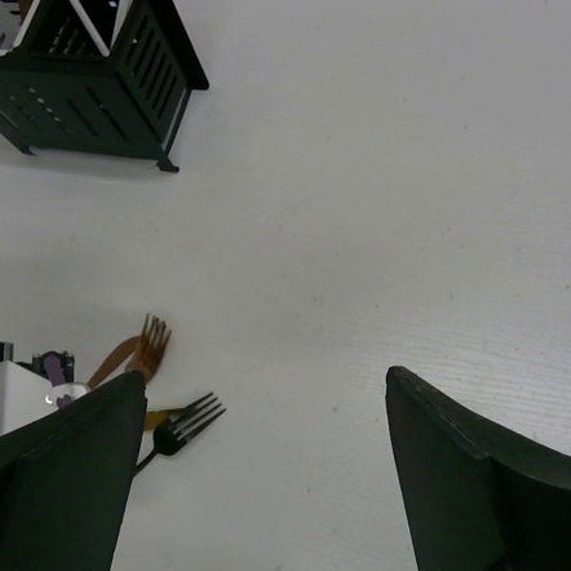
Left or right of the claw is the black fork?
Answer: Left.
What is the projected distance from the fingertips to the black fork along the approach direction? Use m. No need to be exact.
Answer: 0.11 m.
